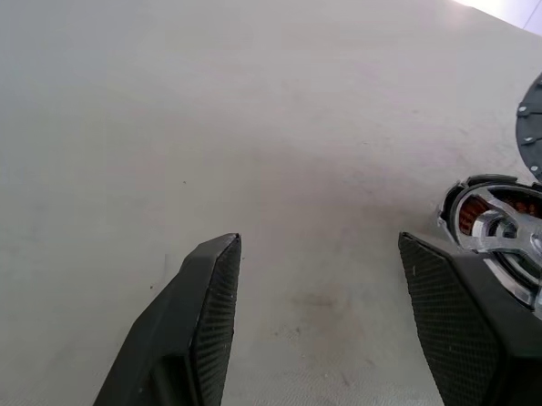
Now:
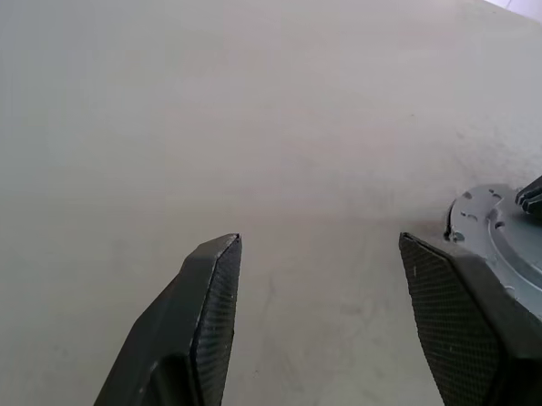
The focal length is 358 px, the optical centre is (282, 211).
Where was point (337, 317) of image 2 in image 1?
[347, 342]
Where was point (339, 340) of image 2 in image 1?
[348, 371]
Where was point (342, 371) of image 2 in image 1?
out of view
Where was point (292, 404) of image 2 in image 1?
out of view
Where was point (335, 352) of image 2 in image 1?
[343, 385]
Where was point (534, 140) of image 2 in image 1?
out of view
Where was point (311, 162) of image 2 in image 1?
[323, 165]
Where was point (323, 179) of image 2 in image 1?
[336, 185]
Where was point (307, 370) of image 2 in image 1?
[309, 405]
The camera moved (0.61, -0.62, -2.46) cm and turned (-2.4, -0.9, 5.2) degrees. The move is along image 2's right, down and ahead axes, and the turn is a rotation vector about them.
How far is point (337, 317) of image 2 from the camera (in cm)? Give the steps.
Match in image 1: (347, 342)
Lens distortion: small
Corrected for the turn = (347, 342) rotated by (2.4, 0.9, -5.2) degrees = (363, 319)
Shift in x = 363 − 337 = 26 px
Pixels from centre = 363 − 282 = 81 px
Depth = (focal length × move right − pixels from centre × move ahead) / shift = (358 × 0.61 − 81 × (-2.46)) / 26 = (218.38 − (-199.26)) / 26 = 417.64 / 26 = 16.1 cm
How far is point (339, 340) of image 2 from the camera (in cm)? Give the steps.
Match in image 1: (348, 371)
Lens distortion: small
Corrected for the turn = (348, 371) rotated by (2.4, 0.9, -5.2) degrees = (366, 347)
Shift in x = 366 − 339 = 27 px
Pixels from centre = 366 − 282 = 84 px
Depth = (focal length × move right − pixels from centre × move ahead) / shift = (358 × 0.61 − 84 × (-2.46)) / 27 = (218.38 − (-206.64)) / 27 = 425.02 / 27 = 15.7 cm
